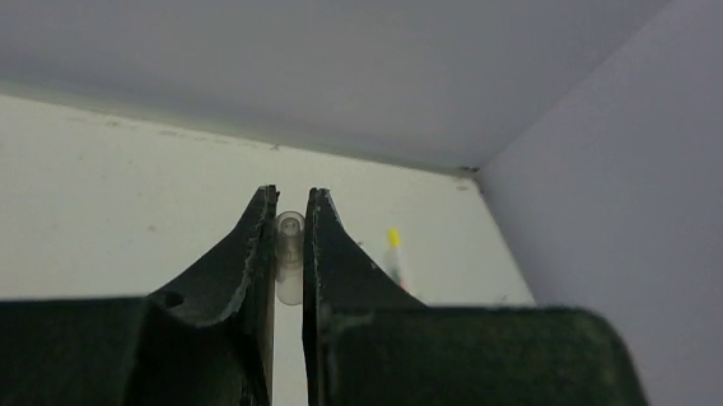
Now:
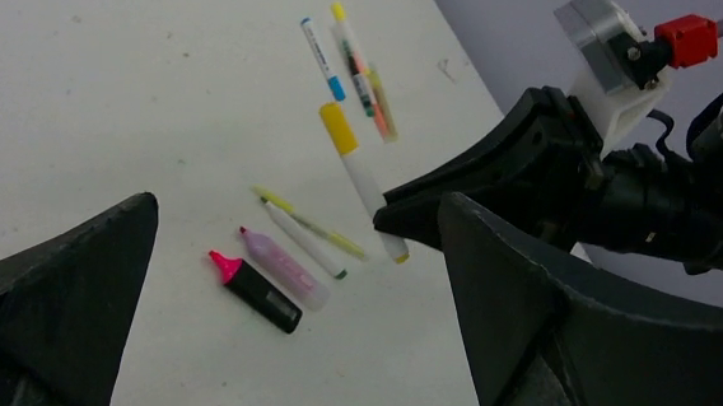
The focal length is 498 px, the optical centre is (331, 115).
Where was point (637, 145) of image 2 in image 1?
moved
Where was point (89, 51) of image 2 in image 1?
[154, 259]
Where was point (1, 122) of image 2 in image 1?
hidden
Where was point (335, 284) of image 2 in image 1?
out of view
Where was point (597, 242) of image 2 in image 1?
moved
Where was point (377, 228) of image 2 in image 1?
out of view
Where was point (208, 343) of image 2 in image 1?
out of view
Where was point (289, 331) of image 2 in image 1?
out of view
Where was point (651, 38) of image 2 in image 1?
moved
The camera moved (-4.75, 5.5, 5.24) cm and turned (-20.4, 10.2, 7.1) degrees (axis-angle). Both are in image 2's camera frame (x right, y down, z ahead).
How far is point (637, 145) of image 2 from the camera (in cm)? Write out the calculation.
Match in image 1: it moved, so can't triangulate
Estimated depth ~ 28.9 cm
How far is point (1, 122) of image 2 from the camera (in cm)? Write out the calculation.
Match in image 1: hidden, so can't triangulate
Estimated depth ~ 38.3 cm
